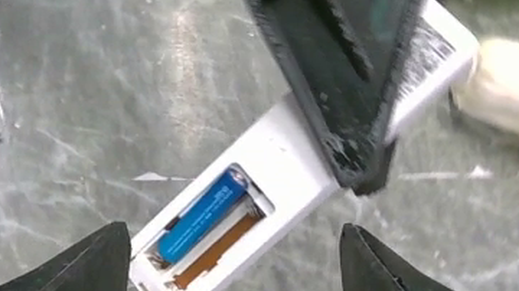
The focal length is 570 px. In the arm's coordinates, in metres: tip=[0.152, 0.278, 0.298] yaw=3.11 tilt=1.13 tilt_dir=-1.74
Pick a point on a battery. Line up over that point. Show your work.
Battery: pixel (229, 187)
Spot straight below the gripper: (190, 259)
Gap right in the image ≈ 0.011 m
Gap up in the image ≈ 0.024 m
Image right, in the arm's axes = (cos(yaw), sin(yaw)) = (cos(3.11), sin(3.11)) = (-1.000, 0.032)
Image up, in the arm's axes = (-sin(yaw), cos(yaw)) = (-0.032, -1.000)
Move = gap right × image right + gap up × image up = 0.011 × (-1.000, 0.032) + 0.024 × (-0.032, -1.000) = (-0.012, -0.024) m
Target = tip + move = (0.152, 0.278) + (-0.012, -0.024) = (0.140, 0.254) m
Distance to move = √((-0.012)² + (-0.024)²) = 0.027 m
Already lined up (within 0.02 m)? 0.027 ≥ 0.02, so no
